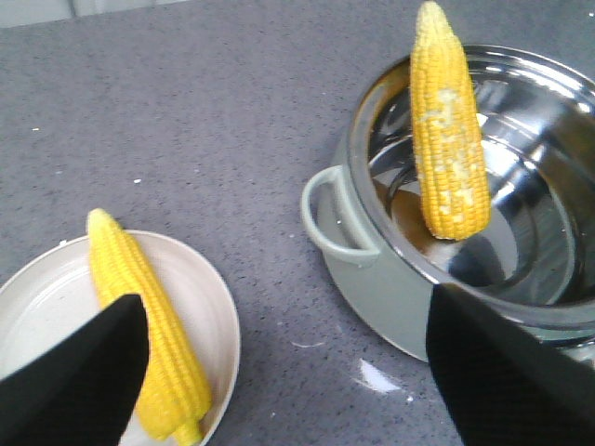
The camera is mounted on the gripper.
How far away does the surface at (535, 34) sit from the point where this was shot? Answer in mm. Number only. 615
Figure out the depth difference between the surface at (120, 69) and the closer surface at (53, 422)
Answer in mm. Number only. 452
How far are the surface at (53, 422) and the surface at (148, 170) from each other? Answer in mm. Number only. 402
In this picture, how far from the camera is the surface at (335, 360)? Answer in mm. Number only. 378
